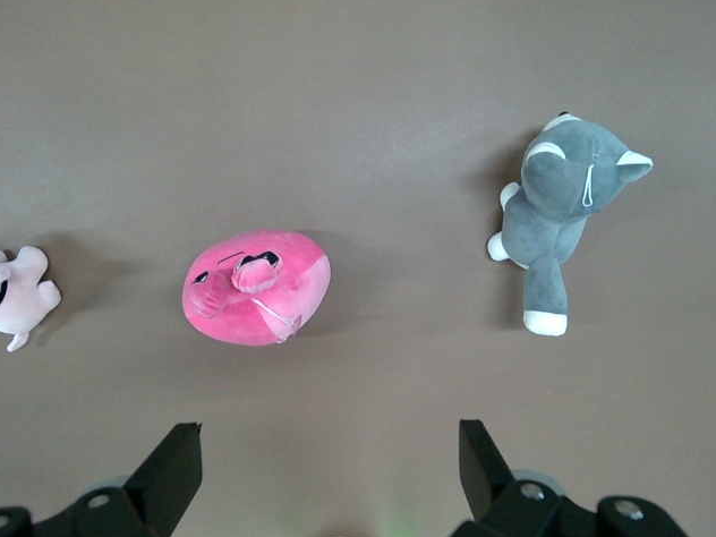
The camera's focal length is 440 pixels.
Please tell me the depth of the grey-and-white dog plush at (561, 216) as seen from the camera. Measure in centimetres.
52.0 centimetres.
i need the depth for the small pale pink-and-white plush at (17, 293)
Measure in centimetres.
Looks like 58.1 centimetres.
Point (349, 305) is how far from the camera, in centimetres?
About 65.0 centimetres.
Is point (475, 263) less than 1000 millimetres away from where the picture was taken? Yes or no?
yes
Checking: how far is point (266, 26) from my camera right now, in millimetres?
Roughly 593 millimetres from the viewpoint.
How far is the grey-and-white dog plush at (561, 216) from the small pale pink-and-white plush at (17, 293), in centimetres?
It's about 70.6 centimetres.
